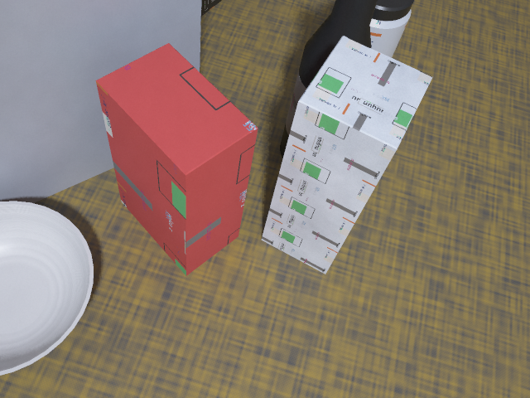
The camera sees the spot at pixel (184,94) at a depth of 375 mm.
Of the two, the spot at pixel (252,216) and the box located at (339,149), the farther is the spot at pixel (252,216).
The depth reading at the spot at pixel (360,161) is 357 mm.
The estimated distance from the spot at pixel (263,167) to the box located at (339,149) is 206 mm.
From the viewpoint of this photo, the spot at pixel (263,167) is 558 mm away.
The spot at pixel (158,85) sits 376 mm from the camera.
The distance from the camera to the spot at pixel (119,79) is 374 mm.
